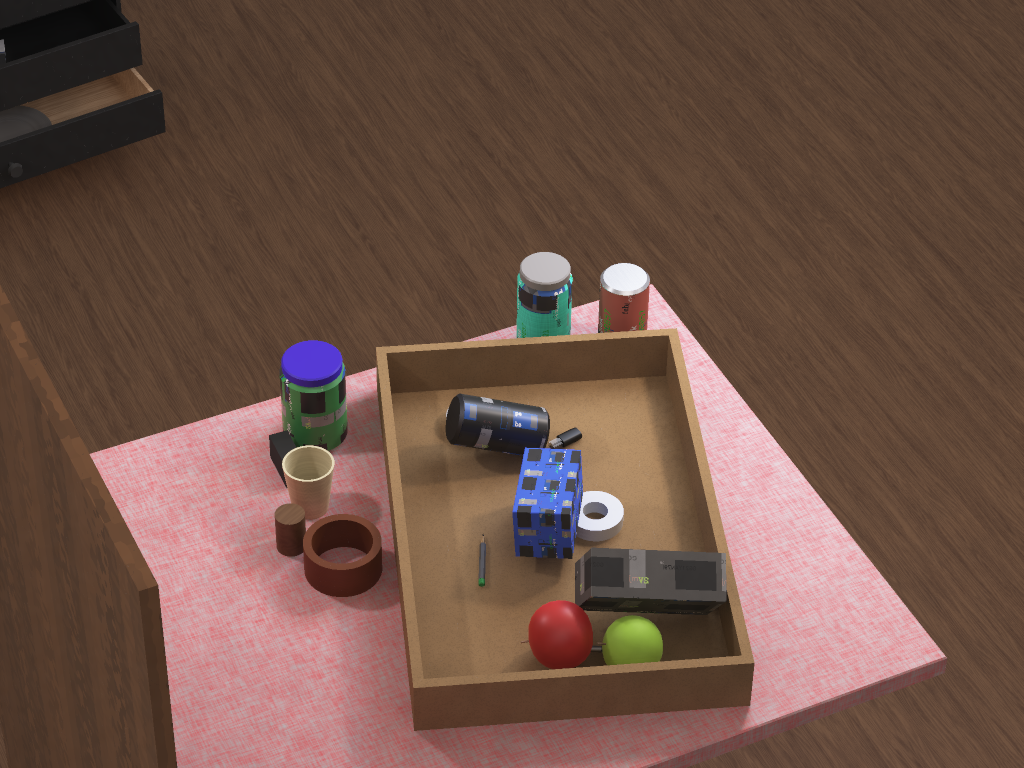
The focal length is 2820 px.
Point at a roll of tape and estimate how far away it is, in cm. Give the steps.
Position in the image: (346, 573)
Endpoints: (342, 514), (342, 596)
Span in pixels = 596 - 514 = 82 px
Actual span: about 10.7 cm
Depth = focal length * actual span / span in pixels = 2820 * 10.7 / 82 = 368.0 cm
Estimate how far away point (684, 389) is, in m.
3.65
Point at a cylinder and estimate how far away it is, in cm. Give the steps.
Position in the image: (290, 529)
Endpoints: (290, 503), (290, 556)
Span in pixels = 556 - 503 = 53 px
Actual span: about 6.7 cm
Depth = focal length * actual span / span in pixels = 2820 * 6.7 / 53 = 356.5 cm
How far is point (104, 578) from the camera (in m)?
2.86
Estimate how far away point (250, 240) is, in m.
5.26
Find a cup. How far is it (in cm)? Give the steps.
Position in the image: (309, 479)
Endpoints: (308, 446), (308, 519)
Span in pixels = 519 - 446 = 73 px
Actual span: about 9.2 cm
Depth = focal length * actual span / span in pixels = 2820 * 9.2 / 73 = 355.4 cm
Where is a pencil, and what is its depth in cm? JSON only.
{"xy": [482, 562], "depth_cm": 350.4}
